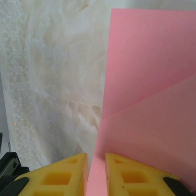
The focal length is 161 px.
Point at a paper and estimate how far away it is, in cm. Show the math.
Pixel: (161, 82)
Edges: (156, 10), (156, 167)
Apparent size = 167 - 10 = 157 px
Real size ~ 6.5 cm
Depth = focal length * real size / apparent size = 161 * 6.5 / 157 = 6.7 cm
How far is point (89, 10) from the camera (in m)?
0.099
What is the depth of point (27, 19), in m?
0.197
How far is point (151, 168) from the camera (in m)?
0.071
